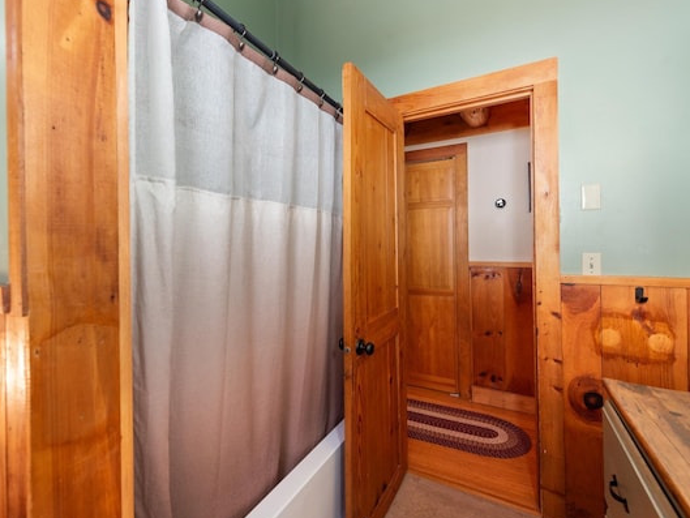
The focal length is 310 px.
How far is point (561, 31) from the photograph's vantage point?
138cm

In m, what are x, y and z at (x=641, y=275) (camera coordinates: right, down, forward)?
(1.18, 0.06, 1.29)

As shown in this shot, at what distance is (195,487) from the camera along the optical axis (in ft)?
3.21

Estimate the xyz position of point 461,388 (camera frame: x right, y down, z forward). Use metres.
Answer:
(0.94, 1.05, 2.63)

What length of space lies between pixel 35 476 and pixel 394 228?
4.63 ft

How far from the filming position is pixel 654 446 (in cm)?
74

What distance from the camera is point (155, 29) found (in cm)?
81

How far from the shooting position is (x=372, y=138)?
53.3 inches

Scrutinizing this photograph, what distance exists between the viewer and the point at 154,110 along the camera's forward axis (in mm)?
813

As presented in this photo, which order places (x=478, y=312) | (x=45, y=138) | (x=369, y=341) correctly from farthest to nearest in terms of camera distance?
(x=478, y=312) > (x=369, y=341) > (x=45, y=138)

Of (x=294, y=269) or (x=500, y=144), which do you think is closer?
(x=294, y=269)

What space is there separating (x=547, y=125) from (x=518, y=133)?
1.19 m

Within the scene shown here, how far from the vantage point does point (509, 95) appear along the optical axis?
1.48m

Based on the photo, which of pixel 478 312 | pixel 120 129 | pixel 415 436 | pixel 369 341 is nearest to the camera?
pixel 120 129

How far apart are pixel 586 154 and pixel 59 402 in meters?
1.81

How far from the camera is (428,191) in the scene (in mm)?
2749

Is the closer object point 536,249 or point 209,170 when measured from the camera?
point 209,170

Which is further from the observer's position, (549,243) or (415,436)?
(415,436)

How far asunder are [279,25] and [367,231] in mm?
1652

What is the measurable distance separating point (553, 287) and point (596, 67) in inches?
37.0

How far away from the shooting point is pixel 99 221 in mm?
479

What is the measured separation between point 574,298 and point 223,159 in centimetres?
151

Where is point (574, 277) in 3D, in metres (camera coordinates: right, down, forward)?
(0.98, 0.07, 1.38)
